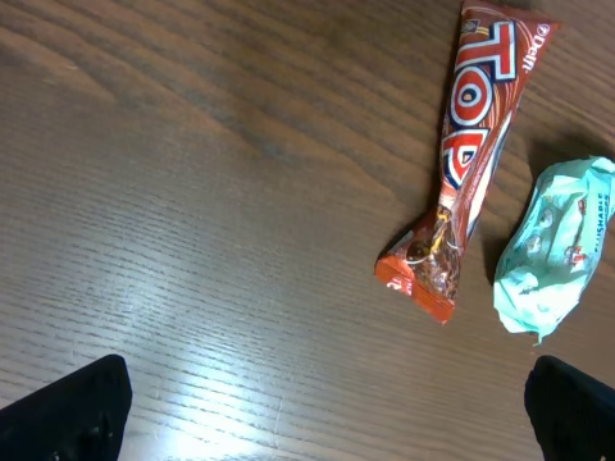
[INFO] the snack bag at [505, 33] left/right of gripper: Right
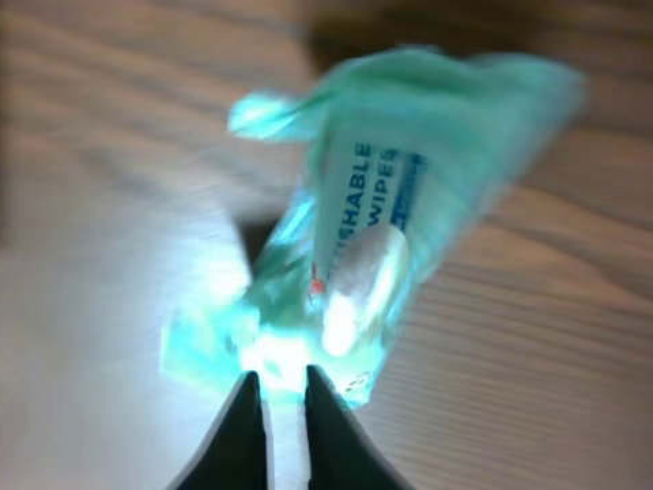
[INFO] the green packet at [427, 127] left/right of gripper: Right
